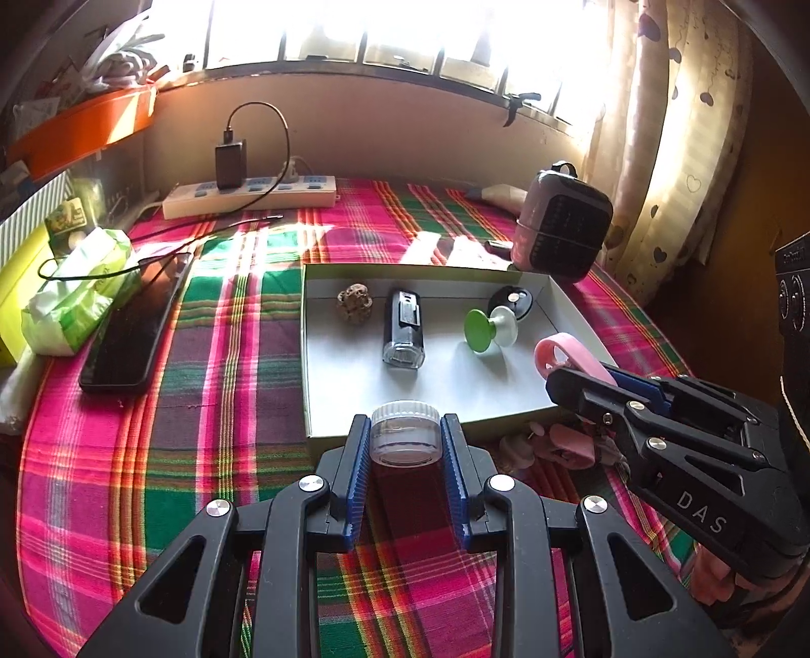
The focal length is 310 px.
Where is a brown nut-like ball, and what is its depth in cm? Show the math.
Location: (355, 302)
Opposite edges: (347, 287), (365, 321)
Span in the image = √((365 − 347)² + (321 − 287)²) = 38 px
Real span ≈ 2.8 cm
Depth = focal length × real span ÷ span in the image = 310 × 2.8 ÷ 38 = 22.8 cm
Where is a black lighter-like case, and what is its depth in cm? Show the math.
Location: (403, 329)
Opposite edges: (385, 327), (422, 331)
Span in the image = √((422 − 385)² + (331 − 327)²) = 37 px
Real span ≈ 2.6 cm
Depth = focal length × real span ÷ span in the image = 310 × 2.6 ÷ 37 = 21.8 cm
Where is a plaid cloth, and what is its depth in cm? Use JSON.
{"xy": [203, 405], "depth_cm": 16.7}
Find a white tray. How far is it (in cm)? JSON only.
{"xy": [507, 400], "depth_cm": 21.7}
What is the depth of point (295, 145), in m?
0.440
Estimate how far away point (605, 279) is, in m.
0.429
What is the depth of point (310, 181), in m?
0.384
